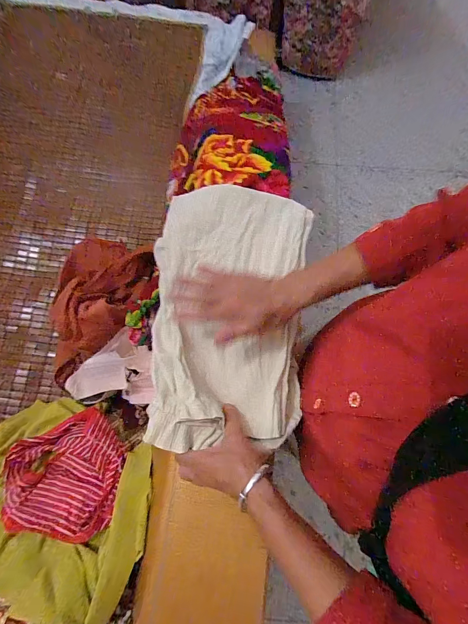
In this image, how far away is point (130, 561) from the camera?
422 mm

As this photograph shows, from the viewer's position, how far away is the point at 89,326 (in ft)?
2.142

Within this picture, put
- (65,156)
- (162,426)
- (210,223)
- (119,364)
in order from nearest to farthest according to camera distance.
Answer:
1. (162,426)
2. (210,223)
3. (119,364)
4. (65,156)

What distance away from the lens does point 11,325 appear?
0.756 metres

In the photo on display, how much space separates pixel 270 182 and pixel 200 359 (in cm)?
32.9

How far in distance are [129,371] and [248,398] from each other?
0.329m

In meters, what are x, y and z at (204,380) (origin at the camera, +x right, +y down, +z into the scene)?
(-0.040, 0.095, 0.412)

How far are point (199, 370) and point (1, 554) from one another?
1.390ft

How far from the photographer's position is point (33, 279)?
79.7cm

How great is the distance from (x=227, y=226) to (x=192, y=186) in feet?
0.500

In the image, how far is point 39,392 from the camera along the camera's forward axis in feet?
2.341

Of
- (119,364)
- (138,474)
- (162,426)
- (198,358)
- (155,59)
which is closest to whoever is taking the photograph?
(162,426)

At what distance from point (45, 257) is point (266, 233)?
661mm

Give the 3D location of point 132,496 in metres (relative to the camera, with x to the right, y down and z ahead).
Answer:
(-0.170, 0.308, 0.496)

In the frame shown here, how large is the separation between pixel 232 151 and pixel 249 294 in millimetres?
321

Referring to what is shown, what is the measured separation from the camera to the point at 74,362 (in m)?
0.686

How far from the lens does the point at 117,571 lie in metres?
0.402

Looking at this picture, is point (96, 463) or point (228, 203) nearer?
point (228, 203)

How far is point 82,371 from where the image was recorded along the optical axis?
0.615 m

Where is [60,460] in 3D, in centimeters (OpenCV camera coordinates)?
(-30.6, 26.3, 52.6)

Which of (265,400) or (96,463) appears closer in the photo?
(265,400)

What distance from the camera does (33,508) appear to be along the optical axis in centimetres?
47.6
